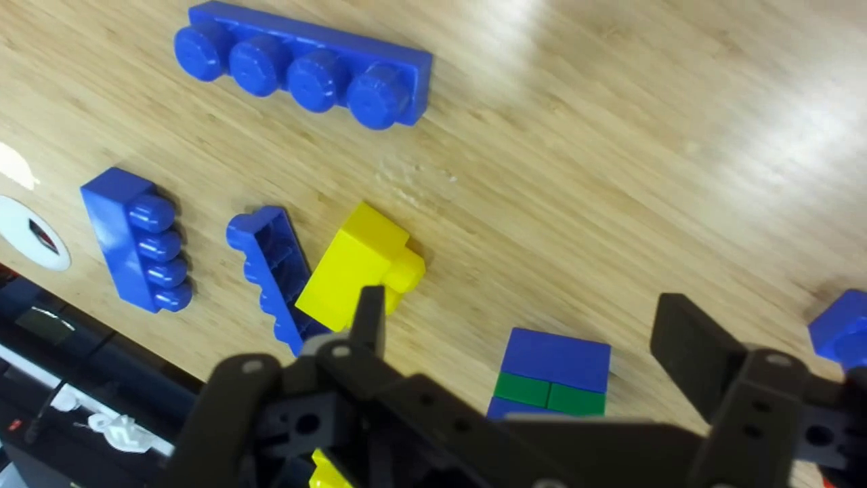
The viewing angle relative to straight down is 43 deg.
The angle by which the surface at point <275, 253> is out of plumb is 6 deg.
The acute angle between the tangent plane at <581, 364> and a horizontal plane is 86 deg.
